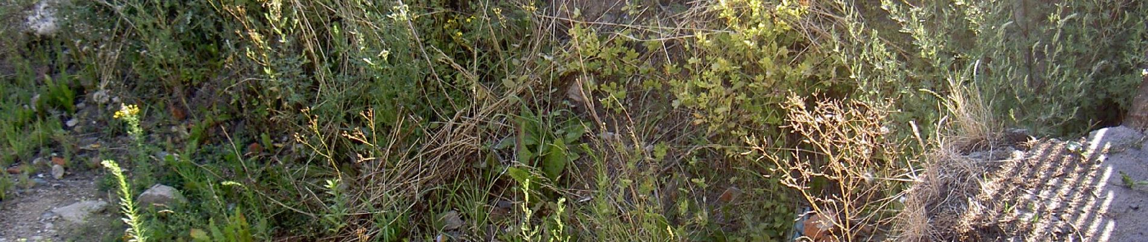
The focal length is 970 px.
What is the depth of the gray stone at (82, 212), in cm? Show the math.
Endpoints: (59, 216), (108, 203)
Actual size ≈ 20.5 cm
Size in the image = √((108 - 59)² + (216 - 203)²) = 51 px
Distance = focal length × actual size / size in the image = 970 × 20.5 / 51 = 389.9 cm
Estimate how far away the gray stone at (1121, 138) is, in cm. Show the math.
Endpoints: (1089, 142), (1147, 136)
Actual size ≈ 19.0 cm
Size in the image = √((1147 - 1089)² + (142 - 136)²) = 58 px
Distance = focal length × actual size / size in the image = 970 × 19.0 / 58 = 317.8 cm
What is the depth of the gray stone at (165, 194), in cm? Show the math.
Endpoints: (137, 199), (187, 200)
Actual size ≈ 20.4 cm
Size in the image = √((187 - 137)² + (200 - 199)²) = 50 px
Distance = focal length × actual size / size in the image = 970 × 20.4 / 50 = 395.8 cm
